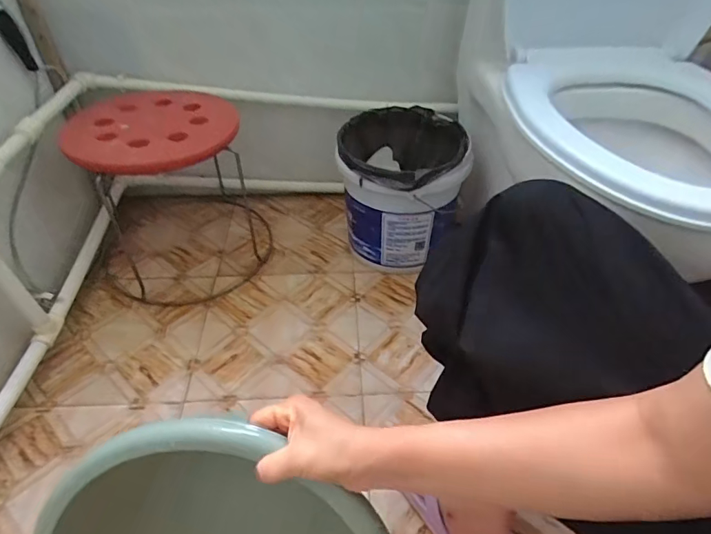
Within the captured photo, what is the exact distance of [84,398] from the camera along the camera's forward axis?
2.394 feet

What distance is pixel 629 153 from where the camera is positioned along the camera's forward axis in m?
0.737

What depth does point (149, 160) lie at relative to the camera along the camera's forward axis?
70.9 cm

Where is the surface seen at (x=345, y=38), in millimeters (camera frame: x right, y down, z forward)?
(-25, -574, 1113)

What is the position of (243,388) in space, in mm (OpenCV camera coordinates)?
(-190, 205, 749)

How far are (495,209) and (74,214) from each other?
919mm

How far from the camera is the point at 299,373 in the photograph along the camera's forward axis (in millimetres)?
774

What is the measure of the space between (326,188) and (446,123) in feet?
1.173

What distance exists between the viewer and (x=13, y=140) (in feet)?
2.312

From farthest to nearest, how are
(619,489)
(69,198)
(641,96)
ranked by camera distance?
1. (69,198)
2. (641,96)
3. (619,489)

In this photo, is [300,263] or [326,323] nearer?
[326,323]

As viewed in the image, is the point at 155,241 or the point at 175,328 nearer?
the point at 175,328

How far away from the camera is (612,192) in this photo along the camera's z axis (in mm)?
495

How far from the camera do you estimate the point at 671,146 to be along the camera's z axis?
2.331ft

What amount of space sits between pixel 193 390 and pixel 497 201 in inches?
22.96

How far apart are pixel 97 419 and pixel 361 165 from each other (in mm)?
598

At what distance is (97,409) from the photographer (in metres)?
0.715

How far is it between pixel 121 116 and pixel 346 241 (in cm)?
50.5

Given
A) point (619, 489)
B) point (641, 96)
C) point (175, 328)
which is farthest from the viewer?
point (175, 328)

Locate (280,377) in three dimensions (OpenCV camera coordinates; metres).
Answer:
(-0.131, 0.192, 0.768)

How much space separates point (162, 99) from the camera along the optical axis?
0.845 m

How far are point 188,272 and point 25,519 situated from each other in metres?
0.481

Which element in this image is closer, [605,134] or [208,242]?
[605,134]
